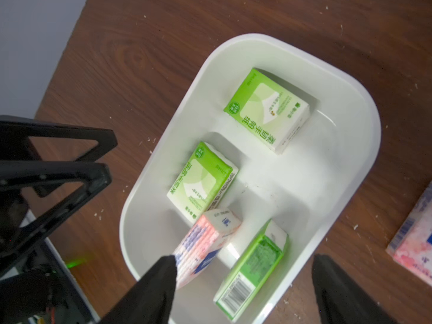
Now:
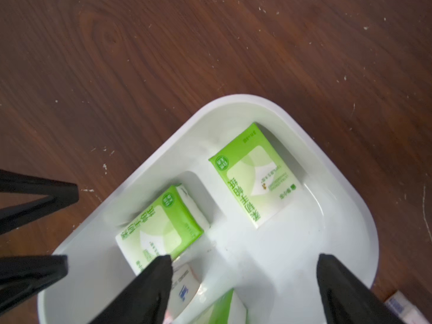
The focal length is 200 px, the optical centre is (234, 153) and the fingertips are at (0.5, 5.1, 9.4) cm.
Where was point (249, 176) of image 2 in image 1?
[258, 109]
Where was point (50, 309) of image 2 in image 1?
[129, 246]
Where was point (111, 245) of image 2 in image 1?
[166, 207]
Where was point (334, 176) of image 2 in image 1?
[329, 71]
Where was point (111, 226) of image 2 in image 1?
[161, 186]
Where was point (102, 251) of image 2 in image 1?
[160, 212]
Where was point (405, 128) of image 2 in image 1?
[397, 25]
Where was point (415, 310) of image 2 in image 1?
out of view
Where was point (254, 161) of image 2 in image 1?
[259, 96]
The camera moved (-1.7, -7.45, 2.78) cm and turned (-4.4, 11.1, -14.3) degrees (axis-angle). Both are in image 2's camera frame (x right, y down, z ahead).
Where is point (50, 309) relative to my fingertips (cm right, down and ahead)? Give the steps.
Match in image 1: (129, 246)
Lens distortion: small
Without the rotation = (129, 246) rotated by (4.4, -11.1, 14.3) degrees = (56, 203)
Disparity in y = 203 − 309 = -106 px
Pixels from centre = 203 − 153 = 50 px
Depth = (focal length × move down − pixels from centre × move ahead) / disparity = (200 × (-7.45) − 50 × 2.78) / (-106) = (-1490 − 139) / (-106) = -1629 / (-106) = 15.4 cm
Right of the camera ≈ -14.3 cm
Down from the camera ≈ 11.2 cm
Offset = (right, down, depth) − fingertips = (-14.3, 11.2, 15.4) − (0.5, 5.1, 9.4) = (-14.8, 6.1, 6.0) cm
Would closing now pinch that exact spot? no
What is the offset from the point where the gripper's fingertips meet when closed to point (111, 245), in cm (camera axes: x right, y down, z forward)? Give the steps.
Match in image 1: (166, 207)
Lens distortion: small
Without the rotation = (166, 207) rotated by (4.4, -11.1, 14.3) degrees = (110, 170)
Disparity in y = 170 − 245 = -75 px
Pixels from centre = 170 − 153 = 17 px
Depth = (focal length × move down − pixels from centre × move ahead) / disparity = (200 × (-7.45) − 17 × 2.78) / (-75) = (-1490 − 47.26) / (-75) = -1537.26 / (-75) = 20.5 cm
Right of the camera ≈ -12.7 cm
Down from the camera ≈ 8.8 cm
Offset = (right, down, depth) − fingertips = (-12.7, 8.8, 20.5) − (0.5, 5.1, 9.4) = (-13.2, 3.7, 11.1) cm
Would closing now pinch that exact spot? no
